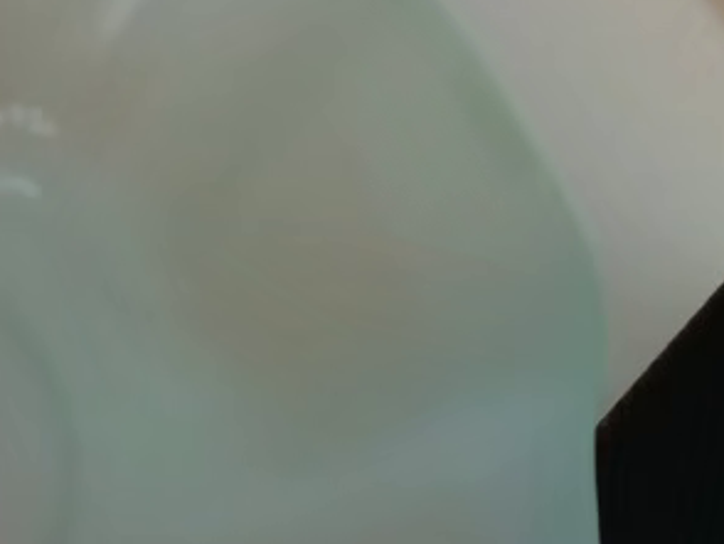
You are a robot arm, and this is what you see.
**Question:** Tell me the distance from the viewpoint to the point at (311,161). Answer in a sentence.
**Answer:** The camera is separated from the point at (311,161) by 0.239 meters.

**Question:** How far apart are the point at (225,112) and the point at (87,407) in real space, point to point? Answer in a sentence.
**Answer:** Measured in 3D, the distance from the point at (225,112) to the point at (87,407) is 0.051 meters.

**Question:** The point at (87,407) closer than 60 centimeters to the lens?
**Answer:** Yes

